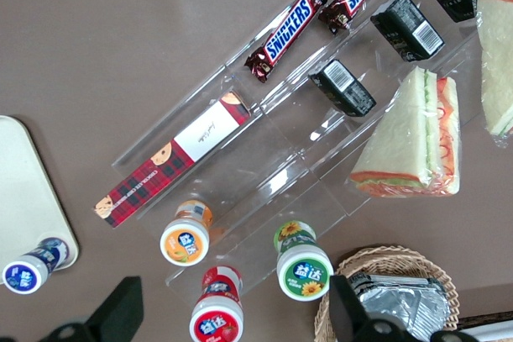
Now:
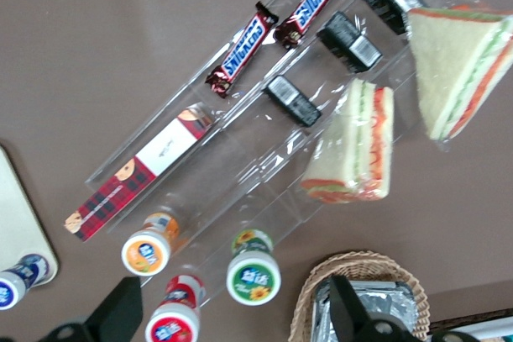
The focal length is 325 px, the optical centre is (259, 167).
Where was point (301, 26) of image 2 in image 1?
[351, 9]
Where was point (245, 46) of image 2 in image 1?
[290, 28]
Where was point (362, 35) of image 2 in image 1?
[425, 20]
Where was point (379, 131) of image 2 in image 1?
[446, 123]
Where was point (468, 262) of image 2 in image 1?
[497, 261]
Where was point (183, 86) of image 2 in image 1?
[220, 68]
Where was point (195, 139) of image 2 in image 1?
[237, 125]
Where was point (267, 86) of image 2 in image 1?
[321, 71]
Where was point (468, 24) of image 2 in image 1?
out of view
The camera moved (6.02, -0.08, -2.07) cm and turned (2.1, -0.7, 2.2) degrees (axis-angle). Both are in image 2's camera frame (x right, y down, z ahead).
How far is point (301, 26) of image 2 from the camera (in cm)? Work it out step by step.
Same point in image 1: (351, 9)
Lens distortion: small
With the camera's turn undone = (351, 9) rotated by (-2.1, 0.7, -2.2) degrees = (348, 20)
Disparity in x = 348 − 301 = 47 px
Pixels from centre = 348 − 259 = 89 px
Depth = (focal length × move right − pixels from centre × move ahead) ÷ disparity = (325 × 6.02 − 89 × (-2.07)) ÷ 47 = (1956.5 − (-184.23)) ÷ 47 = 2140.73 ÷ 47 = 45.5 cm
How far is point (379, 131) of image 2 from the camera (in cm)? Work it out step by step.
Same point in image 1: (446, 123)
Lens distortion: small
With the camera's turn undone = (446, 123) rotated by (-2.1, 0.7, -2.2) degrees = (449, 128)
Disparity in x = 449 − 379 = 70 px
Pixels from centre = 449 − 259 = 190 px
Depth = (focal length × move right − pixels from centre × move ahead) ÷ disparity = (325 × 6.02 − 190 × (-2.07)) ÷ 70 = (1956.5 − (-393.3)) ÷ 70 = 2349.8 ÷ 70 = 33.6 cm
